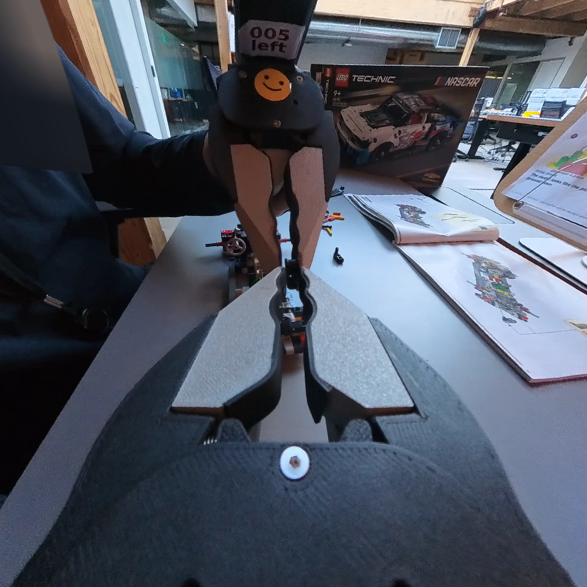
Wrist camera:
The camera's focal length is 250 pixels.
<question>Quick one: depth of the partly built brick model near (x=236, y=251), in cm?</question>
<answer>31.1 cm.</answer>
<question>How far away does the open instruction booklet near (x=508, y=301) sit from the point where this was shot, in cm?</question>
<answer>30.9 cm.</answer>
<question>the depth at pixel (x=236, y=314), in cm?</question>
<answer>9.7 cm.</answer>
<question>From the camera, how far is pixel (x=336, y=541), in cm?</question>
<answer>4.0 cm.</answer>
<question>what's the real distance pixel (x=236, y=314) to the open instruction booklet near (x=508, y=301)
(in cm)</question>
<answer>36.1 cm.</answer>
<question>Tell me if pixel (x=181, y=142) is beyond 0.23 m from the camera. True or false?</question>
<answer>True.</answer>
